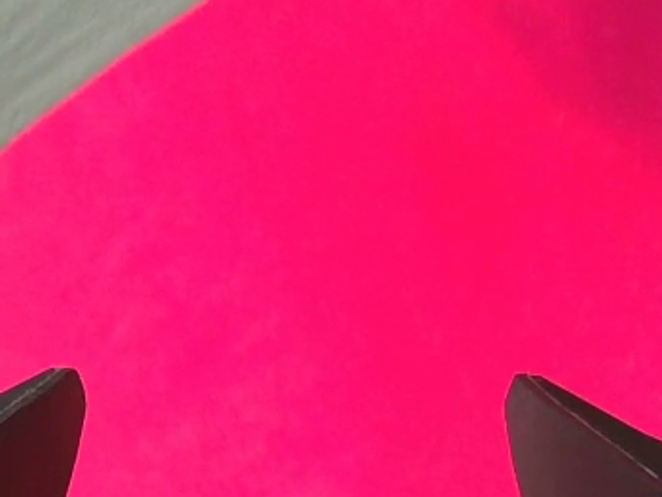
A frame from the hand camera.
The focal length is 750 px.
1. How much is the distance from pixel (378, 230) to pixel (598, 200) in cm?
7.5 centimetres.
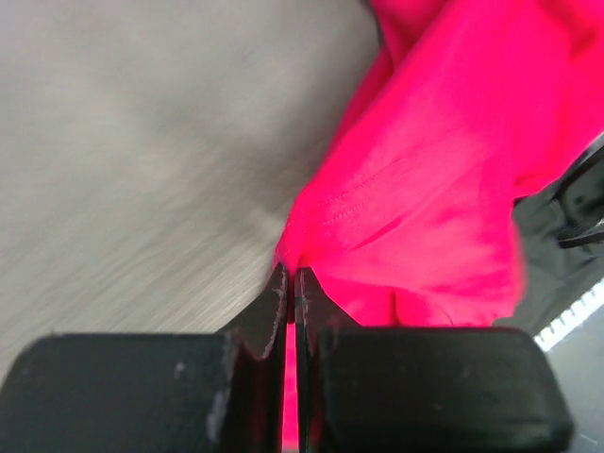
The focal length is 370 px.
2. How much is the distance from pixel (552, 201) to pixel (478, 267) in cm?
9.7 centimetres.
